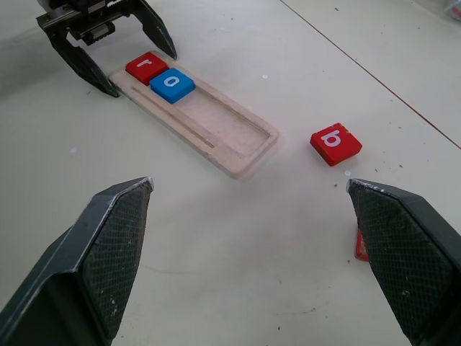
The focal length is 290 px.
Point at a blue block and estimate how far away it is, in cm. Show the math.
Position in the image: (171, 84)
Edges: (159, 94), (186, 76)
Span in pixels = sqrt((186 - 159)**2 + (94 - 76)**2) = 32 px
True span ~ 3.1 cm
Distance = focal length * true span / span in pixels = 290 * 3.1 / 32 = 28.1 cm
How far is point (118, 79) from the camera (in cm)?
27.2
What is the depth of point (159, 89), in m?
0.260
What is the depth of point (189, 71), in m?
0.277
